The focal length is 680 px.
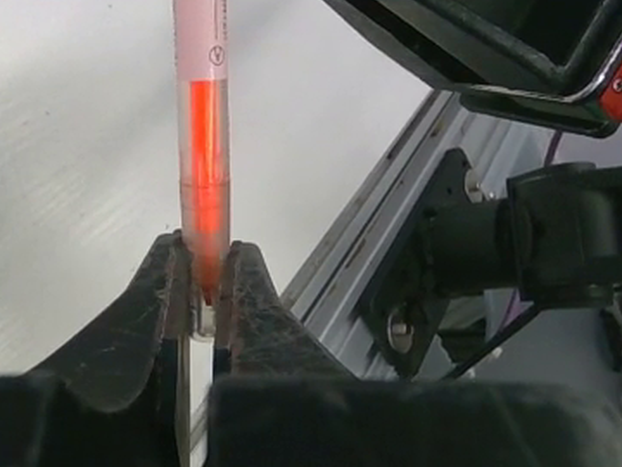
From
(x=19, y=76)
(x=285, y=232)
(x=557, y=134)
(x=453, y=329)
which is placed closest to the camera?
(x=19, y=76)

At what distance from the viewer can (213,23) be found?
12.2cm

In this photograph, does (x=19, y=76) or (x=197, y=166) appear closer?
(x=197, y=166)

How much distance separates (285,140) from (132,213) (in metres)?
0.128

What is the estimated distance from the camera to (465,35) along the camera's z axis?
120 mm

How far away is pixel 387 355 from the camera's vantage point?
45.1 centimetres

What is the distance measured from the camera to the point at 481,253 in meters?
0.466

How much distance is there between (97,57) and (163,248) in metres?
0.201

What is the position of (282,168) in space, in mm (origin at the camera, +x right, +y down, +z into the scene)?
(-17, -39, 401)

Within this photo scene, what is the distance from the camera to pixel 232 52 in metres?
0.378

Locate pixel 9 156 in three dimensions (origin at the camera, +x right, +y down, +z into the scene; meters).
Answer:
(-0.123, -0.031, 0.262)

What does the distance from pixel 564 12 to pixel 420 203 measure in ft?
1.258

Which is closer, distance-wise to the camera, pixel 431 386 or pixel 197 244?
pixel 431 386

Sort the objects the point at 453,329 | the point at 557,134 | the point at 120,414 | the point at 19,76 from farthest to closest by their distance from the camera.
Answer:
the point at 557,134 → the point at 453,329 → the point at 19,76 → the point at 120,414

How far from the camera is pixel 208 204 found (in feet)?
0.432

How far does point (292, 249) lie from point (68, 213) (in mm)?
152

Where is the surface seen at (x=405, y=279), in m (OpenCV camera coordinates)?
(0.063, 0.030, 0.473)

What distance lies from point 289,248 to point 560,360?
1.352 feet

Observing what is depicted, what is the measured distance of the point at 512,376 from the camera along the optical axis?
60.8cm

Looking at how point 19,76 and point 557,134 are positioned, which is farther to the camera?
point 557,134

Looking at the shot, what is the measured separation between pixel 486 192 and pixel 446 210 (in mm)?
127

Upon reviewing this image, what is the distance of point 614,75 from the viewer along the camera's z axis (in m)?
0.118

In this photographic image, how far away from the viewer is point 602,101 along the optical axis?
11.9 centimetres
